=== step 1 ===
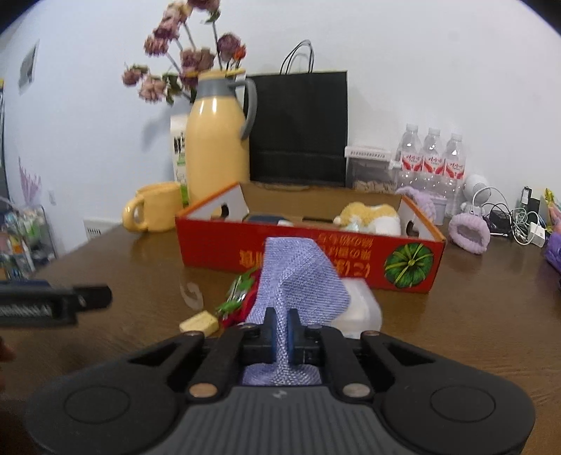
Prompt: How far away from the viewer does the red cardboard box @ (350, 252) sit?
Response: ~278 millimeters

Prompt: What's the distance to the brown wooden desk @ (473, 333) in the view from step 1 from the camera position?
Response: ~212 millimeters

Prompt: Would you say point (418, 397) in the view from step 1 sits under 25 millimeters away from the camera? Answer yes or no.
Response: No

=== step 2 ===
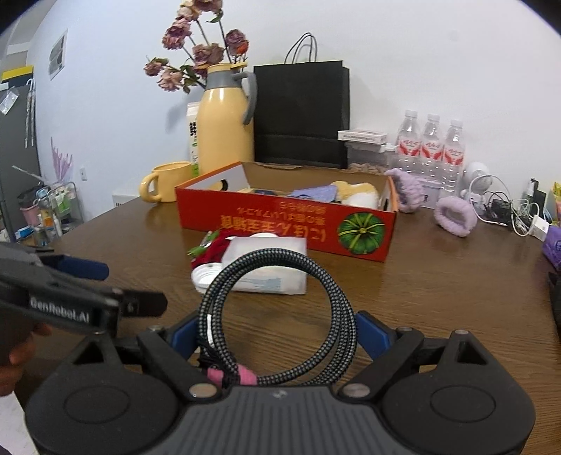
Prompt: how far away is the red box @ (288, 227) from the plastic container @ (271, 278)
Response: ~110 millimeters

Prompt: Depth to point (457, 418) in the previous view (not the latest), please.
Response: ~38 millimeters

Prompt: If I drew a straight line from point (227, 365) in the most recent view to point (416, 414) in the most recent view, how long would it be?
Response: ~86 millimeters

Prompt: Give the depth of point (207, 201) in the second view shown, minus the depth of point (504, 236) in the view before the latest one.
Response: -112 millimeters

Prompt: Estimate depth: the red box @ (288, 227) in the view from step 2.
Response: ~344 millimeters

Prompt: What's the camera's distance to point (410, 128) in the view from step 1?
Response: ~536 millimeters

